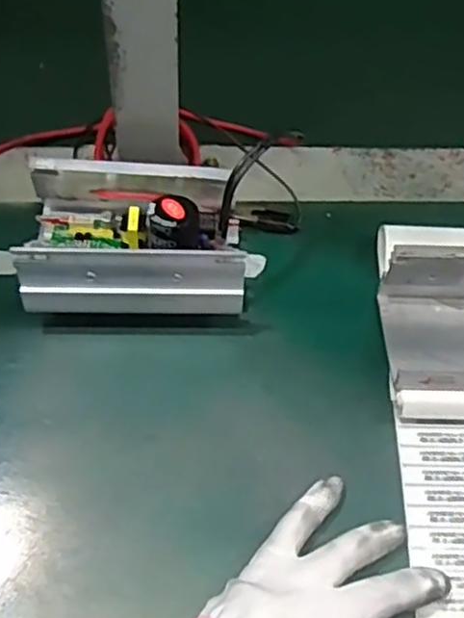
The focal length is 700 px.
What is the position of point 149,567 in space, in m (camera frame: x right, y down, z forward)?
(-0.046, 0.145, 0.382)

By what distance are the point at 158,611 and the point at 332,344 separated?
0.627 ft

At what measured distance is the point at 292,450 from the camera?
16.44 inches

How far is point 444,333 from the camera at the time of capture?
0.446m

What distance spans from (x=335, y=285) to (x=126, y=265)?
14.4 centimetres

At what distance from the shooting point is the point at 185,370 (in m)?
0.436

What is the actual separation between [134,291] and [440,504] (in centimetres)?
21.9

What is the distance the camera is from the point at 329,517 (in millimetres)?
390

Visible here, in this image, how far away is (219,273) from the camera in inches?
16.13

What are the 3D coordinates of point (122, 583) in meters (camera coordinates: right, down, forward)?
(-0.060, 0.151, 0.376)

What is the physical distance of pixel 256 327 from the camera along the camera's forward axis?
1.481 feet

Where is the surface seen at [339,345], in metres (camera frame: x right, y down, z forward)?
(0.069, 0.024, 0.446)

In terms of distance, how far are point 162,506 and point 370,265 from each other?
20.9cm

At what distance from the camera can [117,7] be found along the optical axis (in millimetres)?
372

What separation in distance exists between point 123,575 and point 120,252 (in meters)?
0.179

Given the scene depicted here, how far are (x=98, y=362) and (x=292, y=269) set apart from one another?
143 mm

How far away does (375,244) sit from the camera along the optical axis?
1.578ft

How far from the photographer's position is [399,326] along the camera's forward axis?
443 mm
